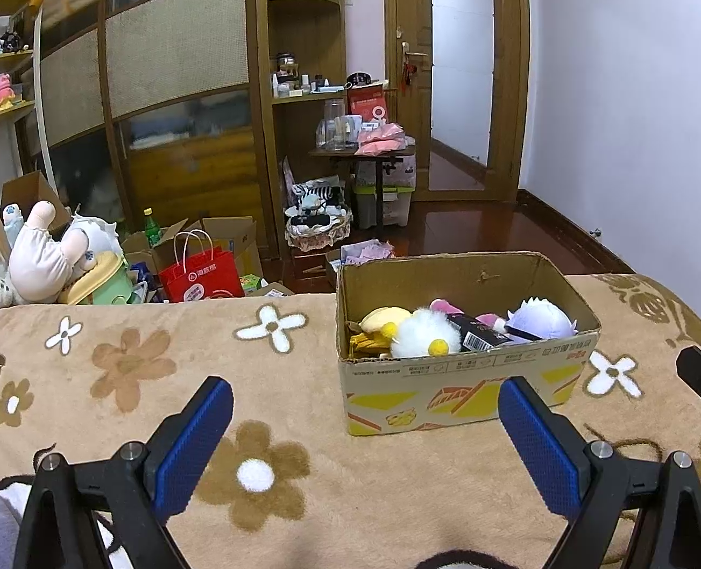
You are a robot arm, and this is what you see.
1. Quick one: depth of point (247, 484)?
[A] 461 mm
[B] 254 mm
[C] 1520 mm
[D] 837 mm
B
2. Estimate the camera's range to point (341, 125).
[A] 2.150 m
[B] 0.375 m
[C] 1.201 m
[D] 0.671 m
C
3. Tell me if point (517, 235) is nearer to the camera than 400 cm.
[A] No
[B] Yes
B
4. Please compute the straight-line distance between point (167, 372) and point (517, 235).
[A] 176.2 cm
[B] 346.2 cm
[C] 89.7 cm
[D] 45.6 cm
A
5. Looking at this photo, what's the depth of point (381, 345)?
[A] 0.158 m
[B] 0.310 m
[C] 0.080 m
B
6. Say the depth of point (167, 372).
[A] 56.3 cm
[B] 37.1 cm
B
